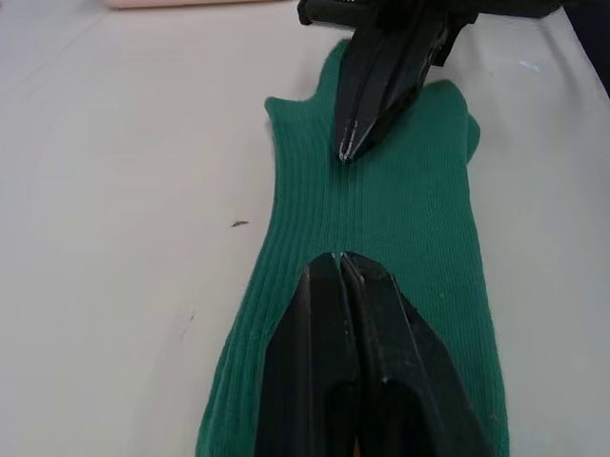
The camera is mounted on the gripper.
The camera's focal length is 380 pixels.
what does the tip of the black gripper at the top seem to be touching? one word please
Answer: fabric
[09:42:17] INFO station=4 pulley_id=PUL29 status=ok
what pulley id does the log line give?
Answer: the pulley id in the log is PUL29.
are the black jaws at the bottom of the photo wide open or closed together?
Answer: closed together
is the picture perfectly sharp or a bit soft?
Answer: it's a bit soft and grainy, without much fine detail.
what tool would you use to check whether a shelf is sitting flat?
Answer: a spirit level
Estimate depth: point [258, 313].
Answer: 10.6 centimeters
Work out how far the ribbed green fabric at [411, 218] is from the camera's viewpoint.
Answer: 12.9 centimeters
